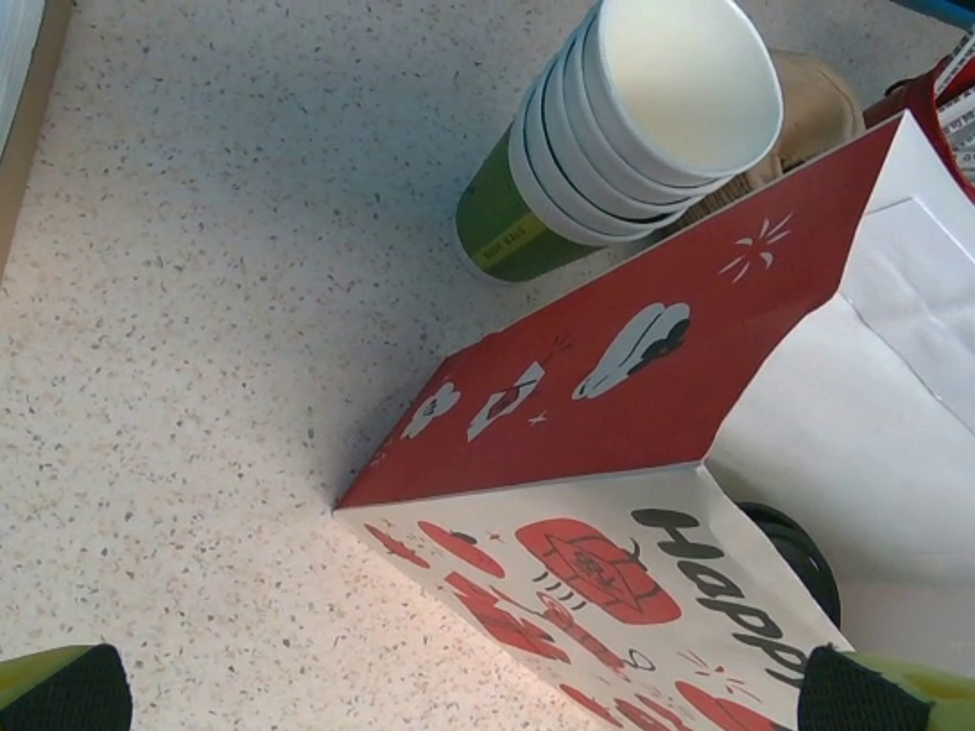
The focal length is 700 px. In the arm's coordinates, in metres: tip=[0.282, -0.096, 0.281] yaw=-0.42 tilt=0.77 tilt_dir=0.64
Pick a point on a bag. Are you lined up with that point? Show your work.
Bag: pixel (543, 488)
Going straight down, the gripper lands at: (230, 590)
Offset right in the picture ≈ 0.048 m
Offset up in the picture ≈ 0.033 m
Picture right, in the arm's axes = (cos(yaw), sin(yaw)) = (cos(-0.42), sin(-0.42)) = (0.913, -0.408)
Picture up, in the arm's axes = (-sin(yaw), cos(yaw)) = (0.408, 0.913)
Move = offset right * picture right + offset up * picture up = 0.048 * (0.913, -0.408) + 0.033 * (0.408, 0.913) = (0.057, 0.011) m
New position = tip + move = (0.282, -0.096) + (0.057, 0.011) = (0.339, -0.085) m
Length of the move = sqrt(0.057^2 + 0.011^2) = 0.058 m
Lined up (within 0.02 m)? 0.058 >= 0.02, so no
